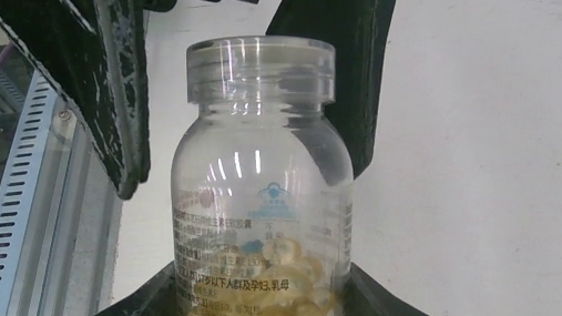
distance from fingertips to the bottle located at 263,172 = 5.7cm.
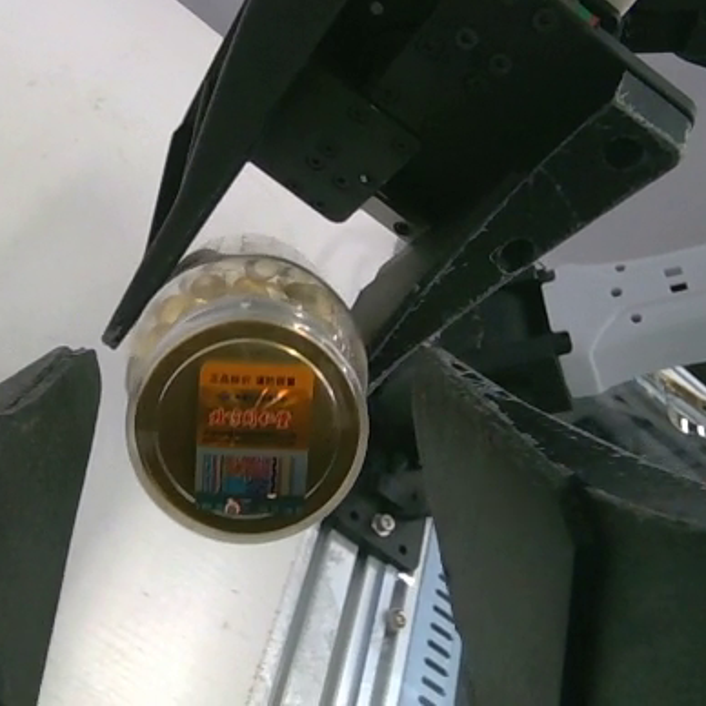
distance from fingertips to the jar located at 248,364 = 3.5cm.
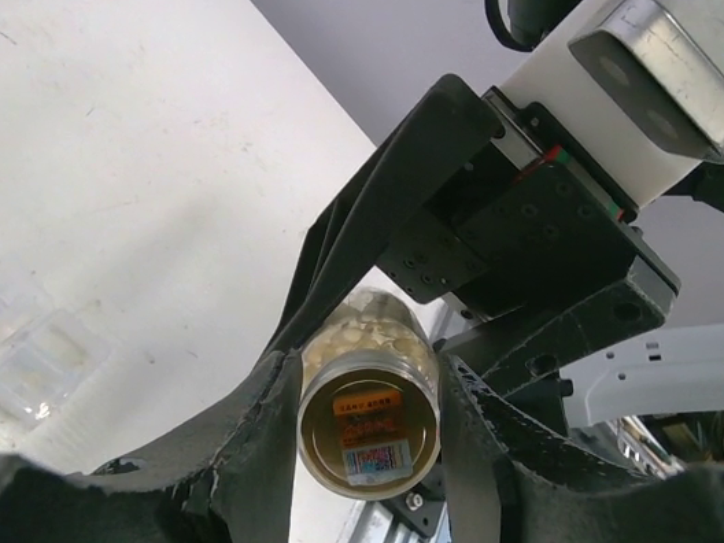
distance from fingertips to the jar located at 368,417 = 1.5cm.
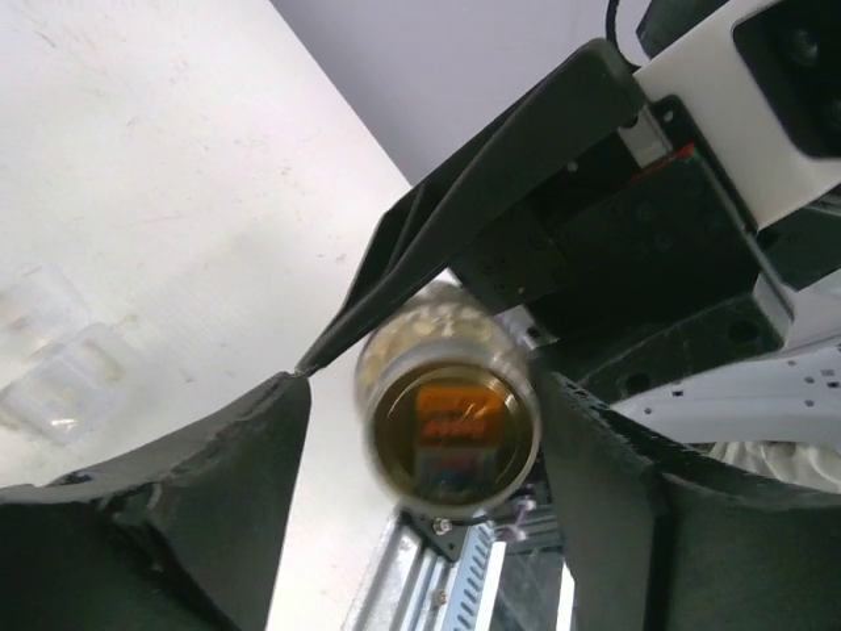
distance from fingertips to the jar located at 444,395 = 3.7cm.
